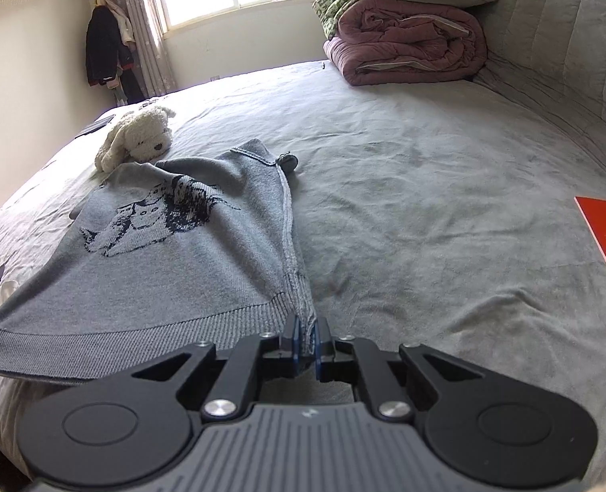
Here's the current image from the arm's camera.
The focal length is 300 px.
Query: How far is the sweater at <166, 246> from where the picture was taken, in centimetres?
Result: 31.4 cm
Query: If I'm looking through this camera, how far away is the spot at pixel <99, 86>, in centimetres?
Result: 190.9 cm
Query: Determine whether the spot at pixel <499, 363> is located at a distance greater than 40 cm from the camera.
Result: Nope
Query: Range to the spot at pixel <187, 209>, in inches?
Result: 14.4 in
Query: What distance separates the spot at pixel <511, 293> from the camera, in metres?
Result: 0.219 m
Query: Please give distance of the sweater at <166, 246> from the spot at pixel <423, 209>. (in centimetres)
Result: 29.9 cm
